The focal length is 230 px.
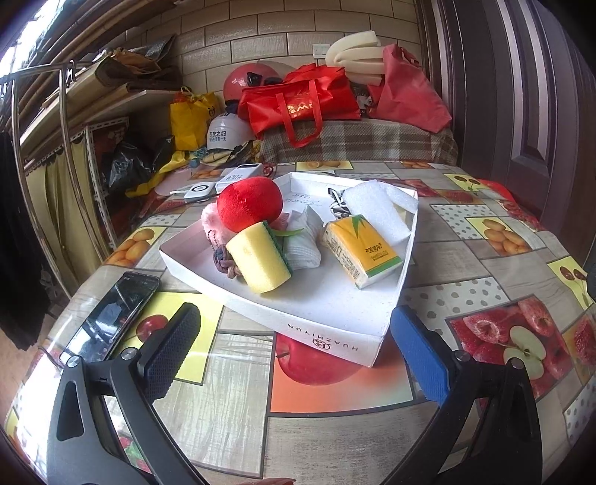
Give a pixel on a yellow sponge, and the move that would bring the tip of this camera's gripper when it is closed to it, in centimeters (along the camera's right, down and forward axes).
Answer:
(259, 263), offset (-3.1, -1.8, 6.7)

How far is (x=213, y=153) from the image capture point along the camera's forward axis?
2.709 ft

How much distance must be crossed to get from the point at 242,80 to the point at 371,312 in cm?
90.1

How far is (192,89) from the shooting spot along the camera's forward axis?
88.8cm

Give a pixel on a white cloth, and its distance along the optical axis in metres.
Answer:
(304,241), 0.240 metres

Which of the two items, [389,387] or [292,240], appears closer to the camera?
[389,387]

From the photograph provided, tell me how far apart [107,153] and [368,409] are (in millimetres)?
1217

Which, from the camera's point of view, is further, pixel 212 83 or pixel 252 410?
pixel 212 83

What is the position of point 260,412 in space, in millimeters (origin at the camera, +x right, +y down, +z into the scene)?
(-24, 115, 125)

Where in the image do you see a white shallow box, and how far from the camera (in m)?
(328, 338), 0.142 m

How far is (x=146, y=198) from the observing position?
2.981ft

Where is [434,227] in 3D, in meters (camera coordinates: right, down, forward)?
(0.221, -0.027, 0.314)

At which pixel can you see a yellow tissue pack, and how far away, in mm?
[360,251], 213 mm

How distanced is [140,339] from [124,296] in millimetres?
69

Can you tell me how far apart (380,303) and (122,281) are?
30.1 centimetres

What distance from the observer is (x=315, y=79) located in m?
0.62

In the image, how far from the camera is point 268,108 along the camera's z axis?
0.66 meters

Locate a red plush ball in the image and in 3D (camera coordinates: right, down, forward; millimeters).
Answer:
(249,203), at (-41, -36, 199)

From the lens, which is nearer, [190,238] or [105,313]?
[105,313]

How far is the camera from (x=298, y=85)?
0.64 metres

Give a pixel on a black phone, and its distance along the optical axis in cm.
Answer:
[112, 310], 19.0 cm

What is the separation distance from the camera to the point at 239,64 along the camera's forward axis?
32.69 inches

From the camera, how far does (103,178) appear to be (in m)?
0.72
